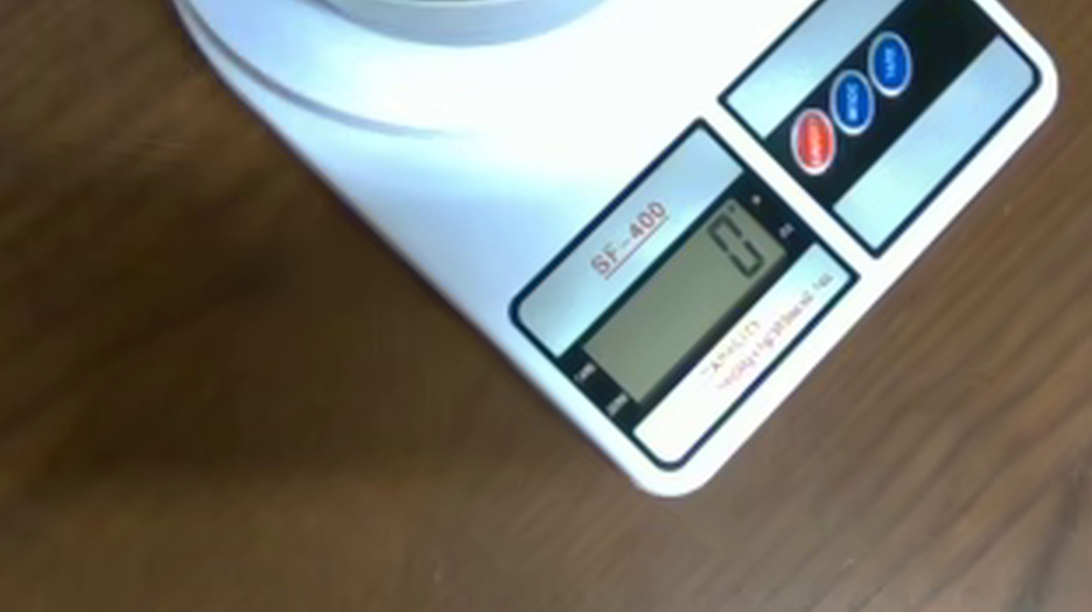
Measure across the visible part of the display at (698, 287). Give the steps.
True span ≈ 5.1 cm
Endpoints: (610, 375), (761, 225)
Span in the image = √((761 − 610)² + (375 − 225)²) = 213 px
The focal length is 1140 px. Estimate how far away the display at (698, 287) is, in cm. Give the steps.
Distance from the camera = focal length × true span ÷ span in the image = 1140 × 5.1 ÷ 213 = 27.3 cm
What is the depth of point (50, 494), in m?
0.271
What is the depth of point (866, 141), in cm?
28.1
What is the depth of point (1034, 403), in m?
0.288
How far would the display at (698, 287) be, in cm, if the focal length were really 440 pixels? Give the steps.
Distance from the camera = focal length × true span ÷ span in the image = 440 × 5.1 ÷ 213 = 10.5 cm
